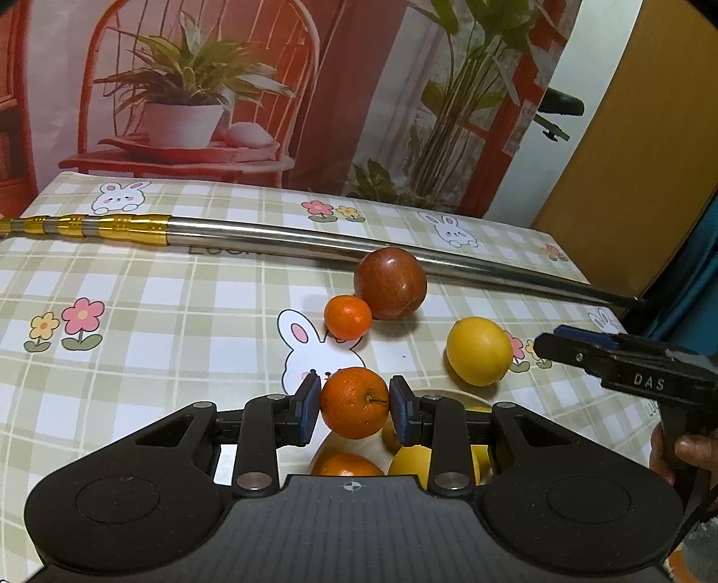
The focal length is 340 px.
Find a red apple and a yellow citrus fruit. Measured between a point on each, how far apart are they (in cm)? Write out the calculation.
Red apple: at (389, 284), depth: about 26.8 cm
Yellow citrus fruit: at (479, 351), depth: about 25.1 cm
Gap across the image: about 8.9 cm
Depth gap = 26.8 - 25.1 = 1.7 cm
Distance = sqrt(gap across the image^2 + depth gap^2) = sqrt(8.9^2 + 1.7^2) = 9.1 cm
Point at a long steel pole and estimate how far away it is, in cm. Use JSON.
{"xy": [314, 245], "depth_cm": 31.7}
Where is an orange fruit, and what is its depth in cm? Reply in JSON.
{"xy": [346, 464], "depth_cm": 16.5}
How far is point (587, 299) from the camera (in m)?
0.45
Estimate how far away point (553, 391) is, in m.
0.30
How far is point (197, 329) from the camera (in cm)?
23.8
